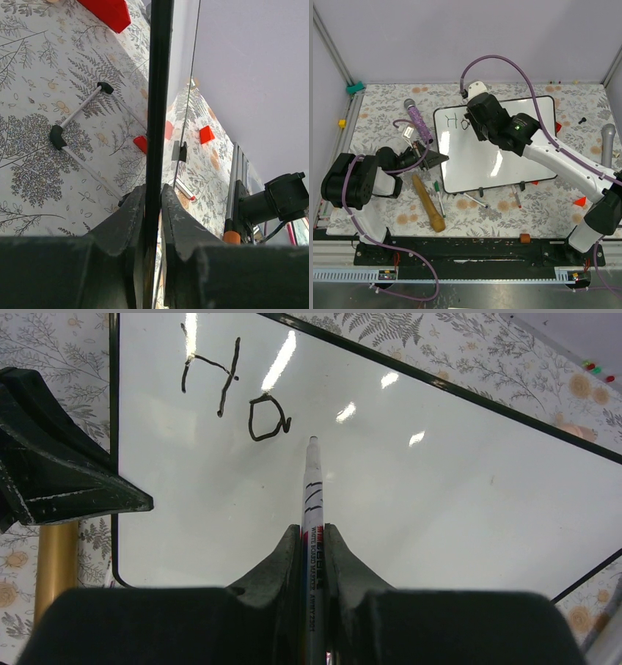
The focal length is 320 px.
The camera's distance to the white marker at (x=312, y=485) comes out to 14.5 centimetres.
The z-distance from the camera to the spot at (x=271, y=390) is 20.4 centimetres.
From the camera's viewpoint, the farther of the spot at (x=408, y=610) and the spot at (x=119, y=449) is the spot at (x=119, y=449).
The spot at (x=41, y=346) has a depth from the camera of 36.8 centimetres.
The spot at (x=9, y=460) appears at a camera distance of 20.7 centimetres.
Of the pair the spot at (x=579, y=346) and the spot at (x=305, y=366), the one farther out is the spot at (x=579, y=346).
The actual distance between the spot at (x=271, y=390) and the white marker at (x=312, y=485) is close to 9.0 centimetres.
